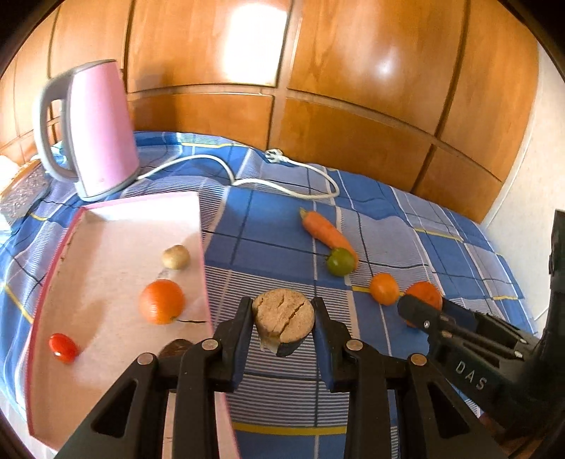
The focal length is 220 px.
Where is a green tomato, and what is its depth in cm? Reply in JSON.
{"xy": [340, 261], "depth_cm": 23.8}
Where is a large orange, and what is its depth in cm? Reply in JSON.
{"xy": [426, 292], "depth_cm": 14.4}
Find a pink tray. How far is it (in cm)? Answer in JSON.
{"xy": [116, 226], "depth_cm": 23.3}
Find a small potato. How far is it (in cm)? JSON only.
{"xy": [176, 256], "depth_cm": 19.8}
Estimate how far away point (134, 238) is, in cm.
22.6
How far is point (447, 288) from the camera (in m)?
0.261
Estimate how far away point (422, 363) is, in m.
0.060
